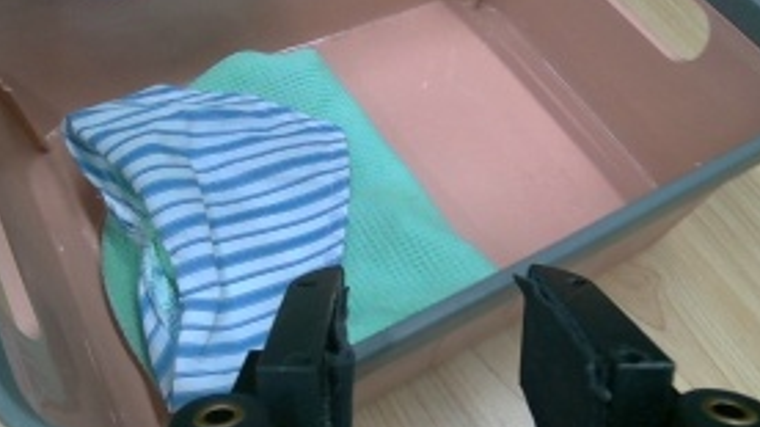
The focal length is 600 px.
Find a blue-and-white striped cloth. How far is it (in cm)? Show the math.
Pixel: (216, 169)
Edges: (144, 253), (347, 176)
Size in the image = √((347 - 144)² + (253 - 176)²) = 217 px
Actual size ≈ 8.0 cm
Depth = focal length × actual size / size in the image = 600 × 8.0 / 217 = 22.1 cm
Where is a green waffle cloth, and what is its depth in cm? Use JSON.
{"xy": [411, 263], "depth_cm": 22.0}
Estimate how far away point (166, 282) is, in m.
0.208
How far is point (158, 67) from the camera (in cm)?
26.7
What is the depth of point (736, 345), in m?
0.249
